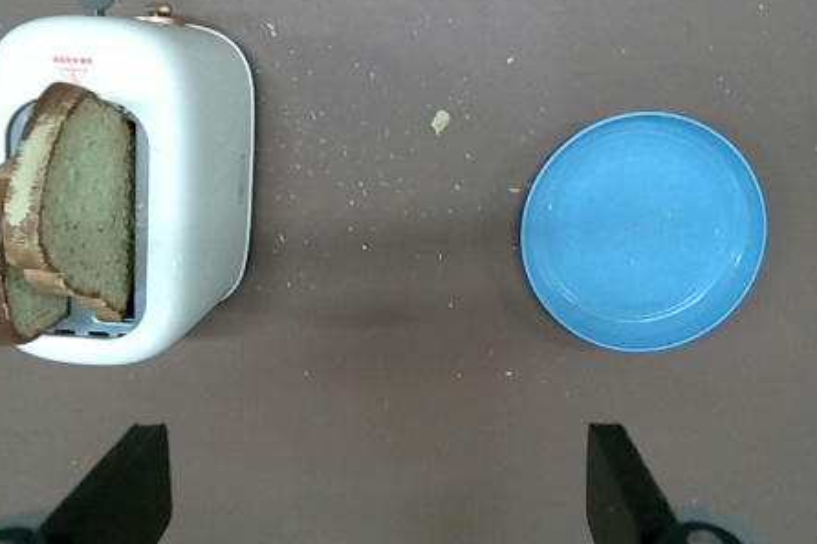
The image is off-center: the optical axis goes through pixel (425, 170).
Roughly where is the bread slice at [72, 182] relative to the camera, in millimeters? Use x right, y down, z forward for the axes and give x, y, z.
[-189, 6, 379]

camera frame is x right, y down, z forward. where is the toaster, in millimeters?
[-156, -61, 436]

